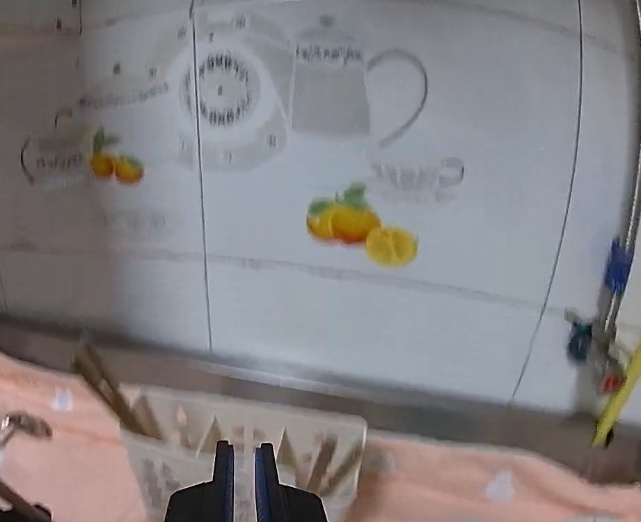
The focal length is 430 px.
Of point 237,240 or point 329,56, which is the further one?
point 237,240

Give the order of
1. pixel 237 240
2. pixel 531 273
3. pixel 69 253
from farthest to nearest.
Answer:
1. pixel 69 253
2. pixel 237 240
3. pixel 531 273

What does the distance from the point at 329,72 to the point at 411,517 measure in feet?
1.400

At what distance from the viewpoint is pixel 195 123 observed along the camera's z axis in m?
0.363

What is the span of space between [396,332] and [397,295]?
0.039 metres

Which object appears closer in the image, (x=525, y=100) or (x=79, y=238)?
(x=525, y=100)

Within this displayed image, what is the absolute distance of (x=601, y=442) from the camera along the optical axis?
1.203 ft

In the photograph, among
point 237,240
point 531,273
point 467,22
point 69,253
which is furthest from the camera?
point 69,253

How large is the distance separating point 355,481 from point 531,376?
0.215 meters

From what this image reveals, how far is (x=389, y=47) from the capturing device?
12.39 inches

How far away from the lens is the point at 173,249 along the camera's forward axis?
0.412m

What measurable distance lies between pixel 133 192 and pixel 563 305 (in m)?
0.428

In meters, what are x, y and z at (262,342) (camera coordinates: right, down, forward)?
(-0.060, 0.083, 0.432)

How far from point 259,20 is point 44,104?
247 millimetres

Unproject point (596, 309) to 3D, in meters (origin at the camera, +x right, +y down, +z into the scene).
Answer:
(0.269, 0.029, 0.350)

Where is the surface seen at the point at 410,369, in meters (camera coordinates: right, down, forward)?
(0.092, 0.103, 0.412)

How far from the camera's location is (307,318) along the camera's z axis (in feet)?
1.357

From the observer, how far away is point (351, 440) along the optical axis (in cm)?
32.2

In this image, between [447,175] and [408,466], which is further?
[408,466]

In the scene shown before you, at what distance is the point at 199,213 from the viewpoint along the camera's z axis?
1.291 ft

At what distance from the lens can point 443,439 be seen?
0.404m

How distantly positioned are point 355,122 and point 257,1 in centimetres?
13.3

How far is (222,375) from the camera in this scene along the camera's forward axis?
1.391ft
